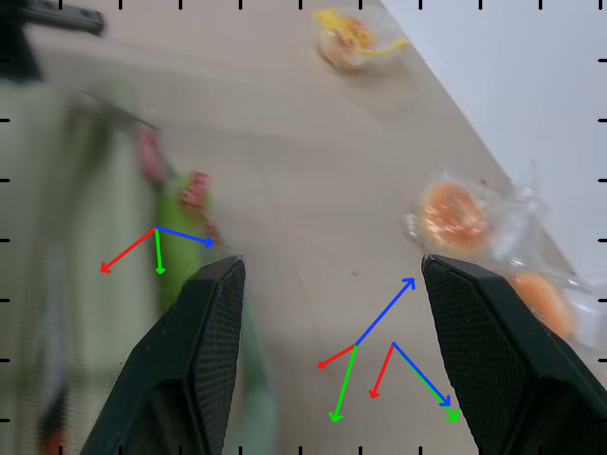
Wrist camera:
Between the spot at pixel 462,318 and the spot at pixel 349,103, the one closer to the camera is the spot at pixel 462,318.
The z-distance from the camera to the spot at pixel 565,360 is 0.060 m.
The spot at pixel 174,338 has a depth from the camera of 0.065 m.
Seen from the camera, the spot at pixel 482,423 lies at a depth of 0.072 m.
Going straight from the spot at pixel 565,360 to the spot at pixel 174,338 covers 0.065 m.
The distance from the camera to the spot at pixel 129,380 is 0.060 m.
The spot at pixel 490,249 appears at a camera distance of 0.420 m.
